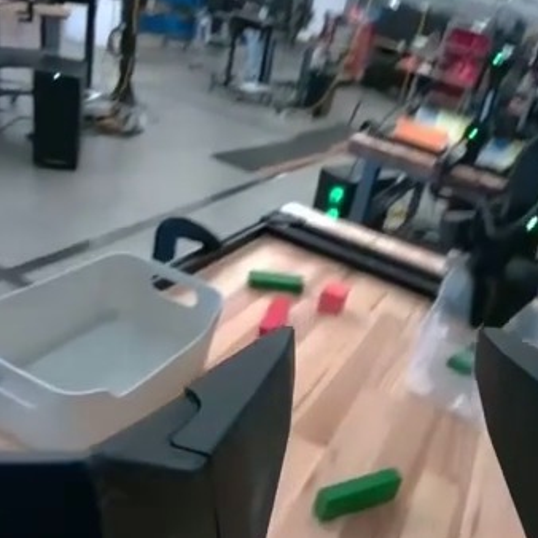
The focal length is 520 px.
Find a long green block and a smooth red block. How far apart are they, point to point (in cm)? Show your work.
Long green block: at (349, 497), depth ≈ 40.0 cm
Smooth red block: at (335, 292), depth ≈ 68.7 cm
Difference in the image plane ≈ 14.6 cm
Depth difference = 68.7 - 40.0 = 28.7 cm
Distance = √(difference in the image plane² + depth difference²) = √(14.6² + 28.7²) = 32.2 cm
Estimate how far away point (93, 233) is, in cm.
256.4
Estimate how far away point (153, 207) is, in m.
3.011
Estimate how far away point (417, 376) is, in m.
0.567
